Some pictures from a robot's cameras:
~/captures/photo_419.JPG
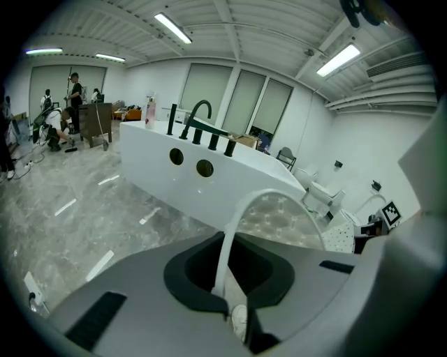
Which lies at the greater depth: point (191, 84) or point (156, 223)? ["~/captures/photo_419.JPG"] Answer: point (191, 84)
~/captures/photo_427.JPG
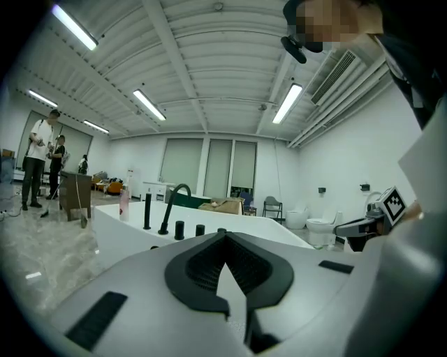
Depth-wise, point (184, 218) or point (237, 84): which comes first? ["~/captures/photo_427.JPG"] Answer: point (184, 218)
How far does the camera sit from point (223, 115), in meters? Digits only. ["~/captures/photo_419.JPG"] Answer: 3.05
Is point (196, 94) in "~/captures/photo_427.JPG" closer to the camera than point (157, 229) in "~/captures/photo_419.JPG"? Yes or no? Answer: no
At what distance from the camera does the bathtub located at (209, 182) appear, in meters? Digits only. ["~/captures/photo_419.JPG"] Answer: 0.63
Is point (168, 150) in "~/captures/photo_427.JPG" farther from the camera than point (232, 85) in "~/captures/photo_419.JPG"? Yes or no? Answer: yes
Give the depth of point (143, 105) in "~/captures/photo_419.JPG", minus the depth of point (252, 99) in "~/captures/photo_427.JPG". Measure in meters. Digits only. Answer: 1.24
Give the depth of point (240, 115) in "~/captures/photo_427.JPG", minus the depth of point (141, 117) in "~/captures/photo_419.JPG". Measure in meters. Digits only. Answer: -0.55
